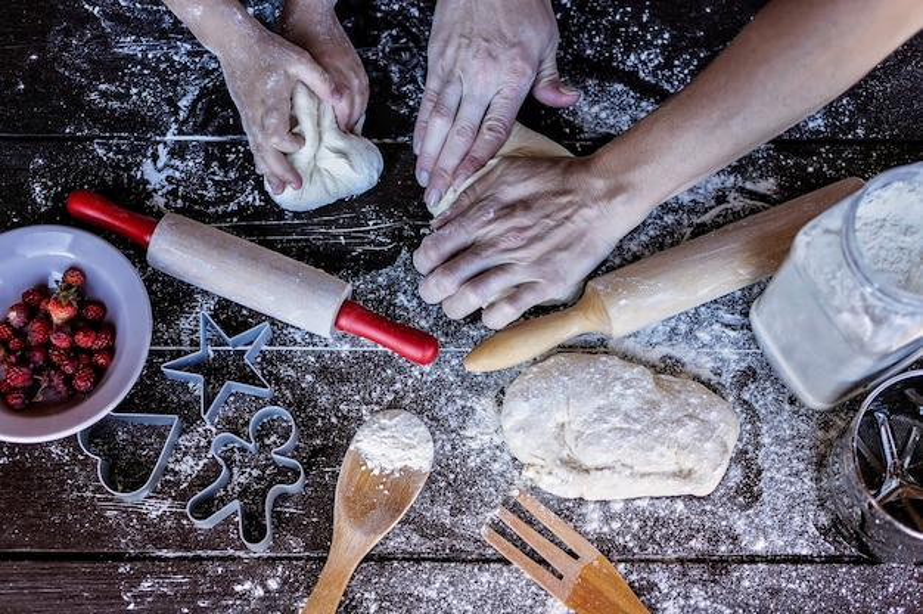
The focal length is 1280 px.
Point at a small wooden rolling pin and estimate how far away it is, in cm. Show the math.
Position in the image: (665, 281)
Edges: (468, 369), (860, 186)
Size in the image = sqrt((860 - 468)^2 + (369 - 186)^2) = 433 px
Actual size: about 32.5 cm
Distance = focal length * actual size / size in the image = 1280 * 32.5 / 433 = 96.1 cm
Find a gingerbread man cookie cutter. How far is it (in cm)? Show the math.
Position in the image: (229, 473)
Edges: (211, 527), (285, 411)
Size in the image = sqrt((285 - 211)^2 + (527 - 411)^2) = 138 px
Actual size: about 10.5 cm
Distance = focal length * actual size / size in the image = 1280 * 10.5 / 138 = 97.4 cm
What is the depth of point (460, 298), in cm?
96.5
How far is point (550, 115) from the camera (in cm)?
105.4
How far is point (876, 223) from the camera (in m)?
0.87
